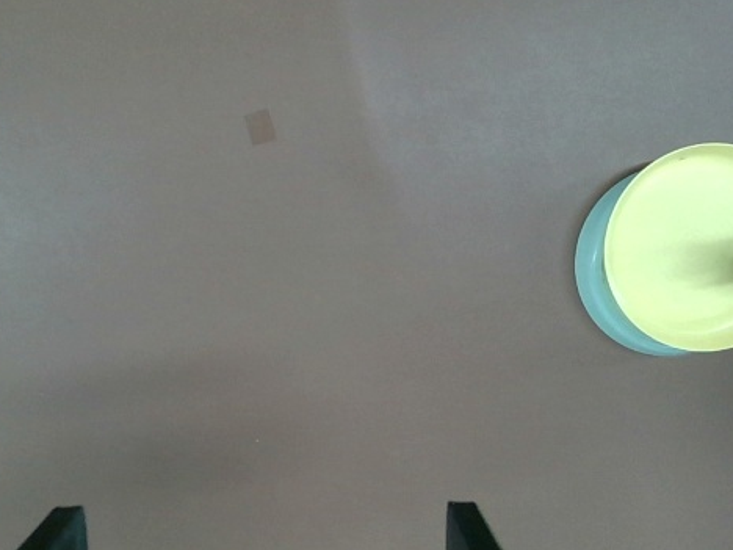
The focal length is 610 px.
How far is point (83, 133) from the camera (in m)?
0.578
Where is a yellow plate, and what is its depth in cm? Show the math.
Pixel: (704, 224)
Edges: (704, 144), (704, 350)
Apparent span = 350 - 144 = 206 px
Real span: about 18.2 cm
Depth = focal length * real span / apparent span = 610 * 18.2 / 206 = 53.9 cm
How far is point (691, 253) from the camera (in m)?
0.549
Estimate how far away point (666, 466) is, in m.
0.590
